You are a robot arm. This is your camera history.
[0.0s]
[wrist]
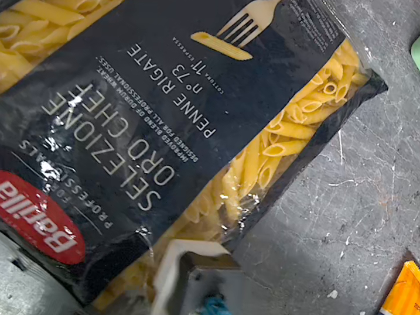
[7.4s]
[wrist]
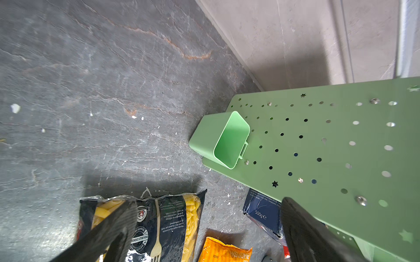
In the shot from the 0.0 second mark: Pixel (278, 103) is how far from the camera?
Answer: 266 mm.
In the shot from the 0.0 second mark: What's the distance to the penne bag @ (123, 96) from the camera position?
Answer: 250 mm.
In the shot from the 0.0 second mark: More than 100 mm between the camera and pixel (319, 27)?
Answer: Yes.
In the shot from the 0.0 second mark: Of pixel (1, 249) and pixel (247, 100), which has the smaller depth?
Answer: Pixel (247, 100).
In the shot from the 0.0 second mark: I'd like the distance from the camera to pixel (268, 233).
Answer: 381 mm.
